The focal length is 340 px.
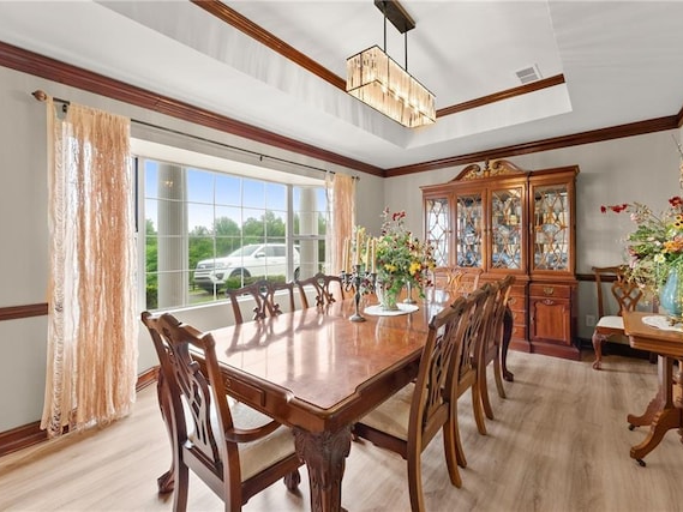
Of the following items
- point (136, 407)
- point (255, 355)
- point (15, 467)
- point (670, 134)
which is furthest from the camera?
point (670, 134)

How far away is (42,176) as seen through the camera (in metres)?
2.13

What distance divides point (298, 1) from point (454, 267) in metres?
3.12

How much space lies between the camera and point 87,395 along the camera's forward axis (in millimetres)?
2222

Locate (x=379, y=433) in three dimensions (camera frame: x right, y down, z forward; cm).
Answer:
(17, 80, 152)

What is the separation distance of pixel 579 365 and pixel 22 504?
4.21 metres

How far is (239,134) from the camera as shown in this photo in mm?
3285

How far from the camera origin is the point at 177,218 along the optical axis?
10.8ft

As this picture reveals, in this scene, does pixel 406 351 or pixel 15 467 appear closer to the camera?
pixel 406 351

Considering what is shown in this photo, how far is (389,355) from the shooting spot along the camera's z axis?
148cm

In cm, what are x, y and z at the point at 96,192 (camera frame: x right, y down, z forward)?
(-165, -43, 229)

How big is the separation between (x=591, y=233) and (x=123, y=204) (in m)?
4.49

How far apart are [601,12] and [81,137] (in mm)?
3132

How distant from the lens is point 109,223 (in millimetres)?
2345

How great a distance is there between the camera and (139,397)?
269cm

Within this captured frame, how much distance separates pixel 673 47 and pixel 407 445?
278 centimetres

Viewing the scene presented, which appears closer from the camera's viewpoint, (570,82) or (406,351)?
(406,351)

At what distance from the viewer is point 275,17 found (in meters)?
2.18

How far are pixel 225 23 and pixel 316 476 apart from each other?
8.44 feet

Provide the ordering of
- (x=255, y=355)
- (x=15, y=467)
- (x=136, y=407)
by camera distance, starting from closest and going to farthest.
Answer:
(x=255, y=355) → (x=15, y=467) → (x=136, y=407)

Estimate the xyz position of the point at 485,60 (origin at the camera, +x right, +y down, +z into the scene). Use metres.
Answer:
(1.15, -1.56, 2.70)

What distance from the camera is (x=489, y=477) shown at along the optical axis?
176 centimetres

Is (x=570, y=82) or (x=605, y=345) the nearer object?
(x=570, y=82)
